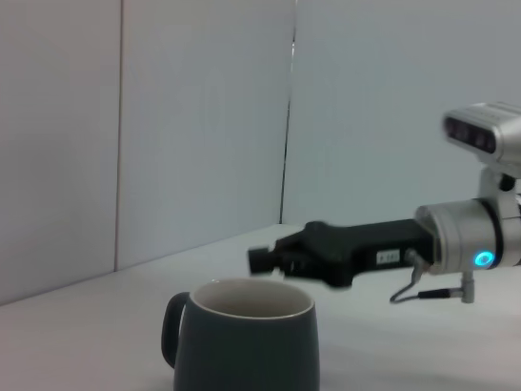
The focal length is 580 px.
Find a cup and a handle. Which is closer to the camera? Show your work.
Cup: at (243, 355), depth ≈ 32.7 cm
Handle: at (174, 307), depth ≈ 39.9 cm
Comparison: 32.7 < 39.9
Closer to the camera: cup
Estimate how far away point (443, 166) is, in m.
0.84
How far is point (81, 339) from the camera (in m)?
0.50
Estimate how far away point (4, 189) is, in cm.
54.5
